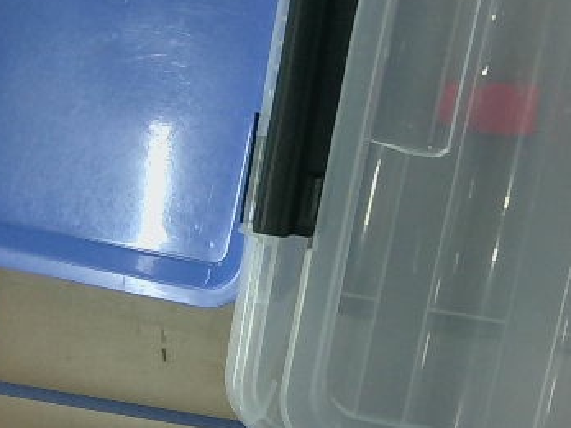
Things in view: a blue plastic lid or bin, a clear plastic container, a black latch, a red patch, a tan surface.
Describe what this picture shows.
A close view from above shows a shiny blue plastic piece beside a see-through plastic container with a dark clip on its edge, over a tan surface.
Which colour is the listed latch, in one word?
Black
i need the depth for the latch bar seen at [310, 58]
The picture puts the latch bar seen at [310, 58] at a depth of 0.343 m.
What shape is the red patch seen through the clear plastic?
It is roughly rectangular.
